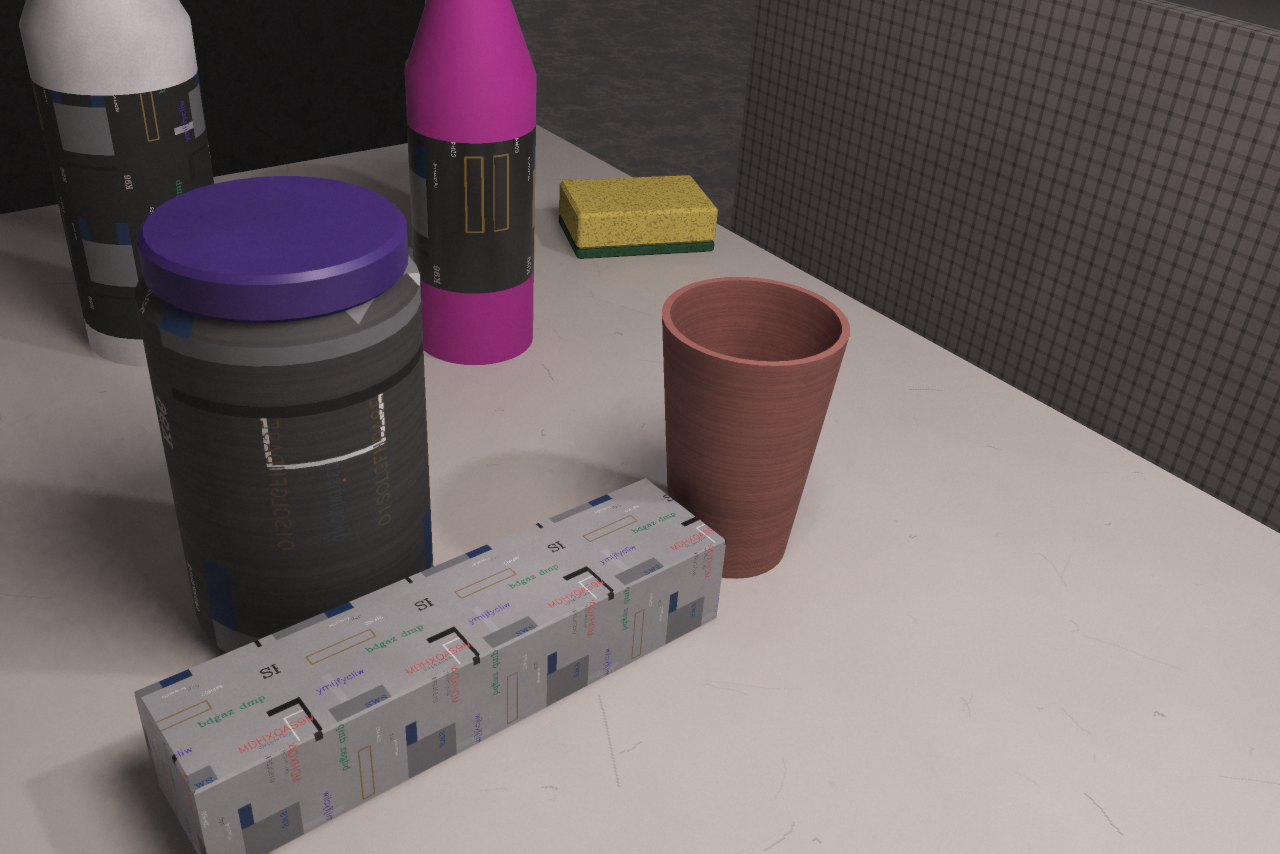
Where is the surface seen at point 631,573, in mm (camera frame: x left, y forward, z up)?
(3, 401, -50)

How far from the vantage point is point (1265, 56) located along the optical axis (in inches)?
26.78

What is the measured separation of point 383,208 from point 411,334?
1.62 inches

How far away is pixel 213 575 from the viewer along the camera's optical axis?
15.15 inches

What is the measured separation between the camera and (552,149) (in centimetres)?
85.4

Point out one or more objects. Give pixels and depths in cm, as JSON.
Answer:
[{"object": "cup", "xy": [747, 407], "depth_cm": 40.9}, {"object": "box", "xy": [423, 668], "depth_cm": 35.8}]

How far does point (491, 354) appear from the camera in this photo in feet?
1.927

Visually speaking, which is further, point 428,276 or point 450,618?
point 428,276

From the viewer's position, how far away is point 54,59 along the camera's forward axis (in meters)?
0.489

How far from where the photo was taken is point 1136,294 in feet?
2.593

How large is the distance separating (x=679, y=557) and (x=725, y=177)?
2590 mm

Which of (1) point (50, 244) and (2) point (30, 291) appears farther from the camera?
(1) point (50, 244)

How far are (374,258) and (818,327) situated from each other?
0.178 metres

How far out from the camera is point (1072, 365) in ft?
2.782

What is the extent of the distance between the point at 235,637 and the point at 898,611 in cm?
24.3

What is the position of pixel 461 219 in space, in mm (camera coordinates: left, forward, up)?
(83, 545, 97)

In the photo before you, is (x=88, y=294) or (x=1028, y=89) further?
(x=1028, y=89)

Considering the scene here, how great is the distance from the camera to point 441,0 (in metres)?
0.507
